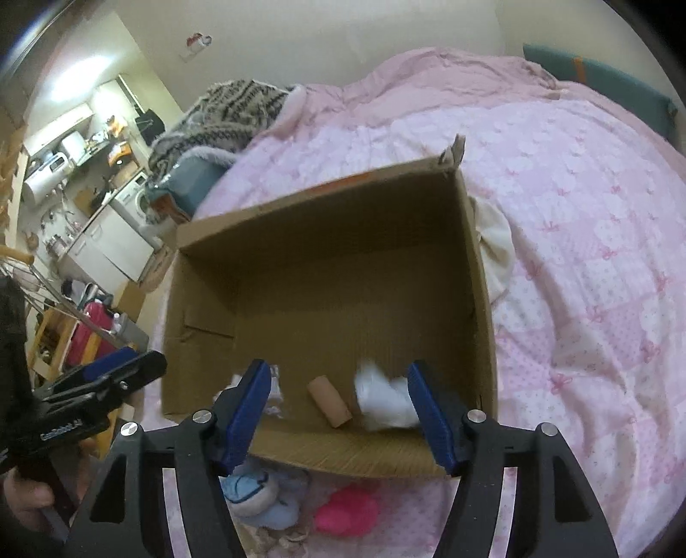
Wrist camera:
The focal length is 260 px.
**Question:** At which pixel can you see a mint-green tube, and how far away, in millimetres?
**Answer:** Can't see any mint-green tube

